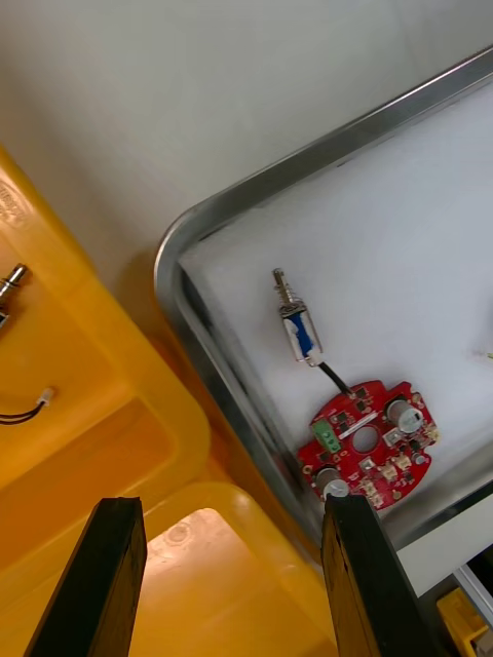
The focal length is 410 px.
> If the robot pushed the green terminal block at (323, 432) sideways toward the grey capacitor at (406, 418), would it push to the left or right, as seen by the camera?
Right
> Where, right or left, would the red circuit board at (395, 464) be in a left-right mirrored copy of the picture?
Left
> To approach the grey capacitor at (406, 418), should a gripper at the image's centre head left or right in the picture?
Right
